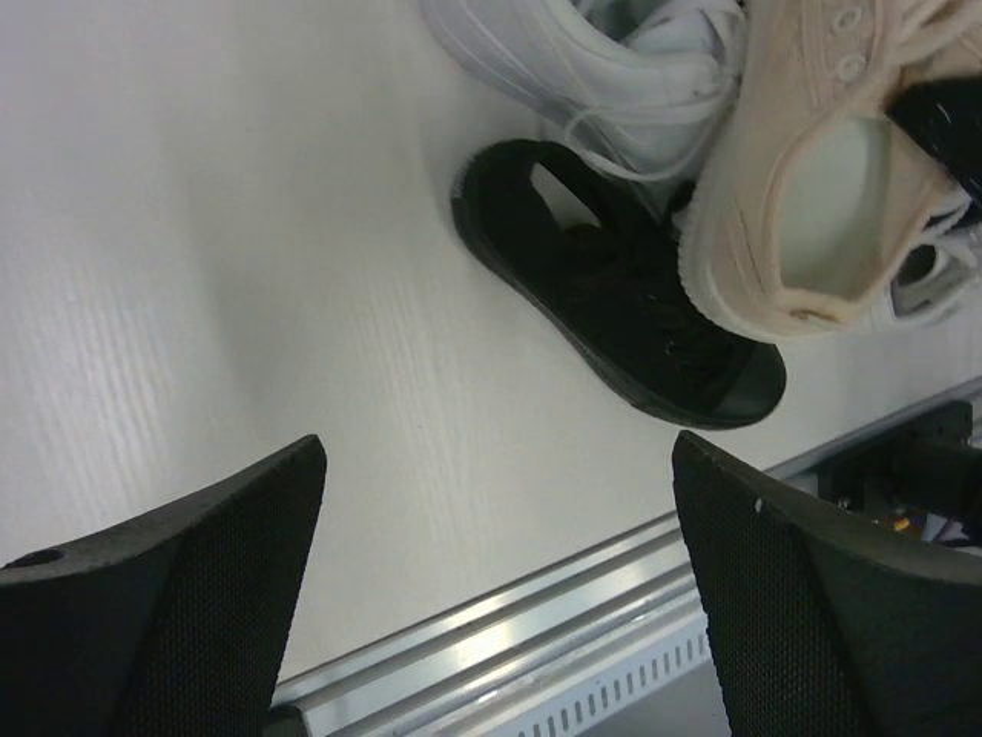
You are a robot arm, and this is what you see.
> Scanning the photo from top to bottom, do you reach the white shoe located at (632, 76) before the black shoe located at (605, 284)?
yes
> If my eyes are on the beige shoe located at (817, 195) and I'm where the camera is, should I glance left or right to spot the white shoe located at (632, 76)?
left
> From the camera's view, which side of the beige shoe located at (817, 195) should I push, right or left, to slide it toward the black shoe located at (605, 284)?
right
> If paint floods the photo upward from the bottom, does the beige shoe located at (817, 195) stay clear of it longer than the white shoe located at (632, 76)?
no
